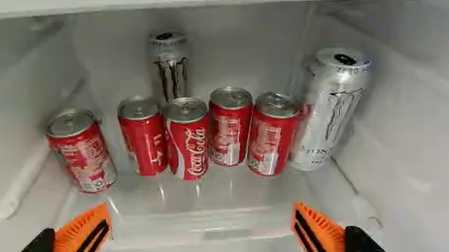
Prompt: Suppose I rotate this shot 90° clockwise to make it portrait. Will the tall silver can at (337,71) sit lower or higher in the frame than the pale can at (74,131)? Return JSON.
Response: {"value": "lower"}

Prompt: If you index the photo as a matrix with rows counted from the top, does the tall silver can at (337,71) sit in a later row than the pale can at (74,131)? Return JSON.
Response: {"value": "no"}

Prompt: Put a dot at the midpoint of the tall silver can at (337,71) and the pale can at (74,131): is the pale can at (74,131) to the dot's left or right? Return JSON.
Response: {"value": "left"}

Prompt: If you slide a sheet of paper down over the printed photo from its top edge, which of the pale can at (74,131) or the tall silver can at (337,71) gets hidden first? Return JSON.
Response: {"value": "the tall silver can"}

